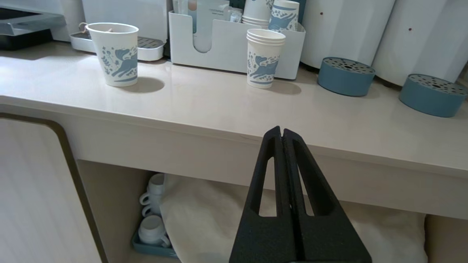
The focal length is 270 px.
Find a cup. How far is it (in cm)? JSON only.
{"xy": [114, 36], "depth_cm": 39.7}
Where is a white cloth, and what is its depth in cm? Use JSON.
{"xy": [202, 204], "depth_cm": 67.3}
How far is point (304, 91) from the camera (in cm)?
55.3
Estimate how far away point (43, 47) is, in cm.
55.8
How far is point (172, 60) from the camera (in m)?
0.571
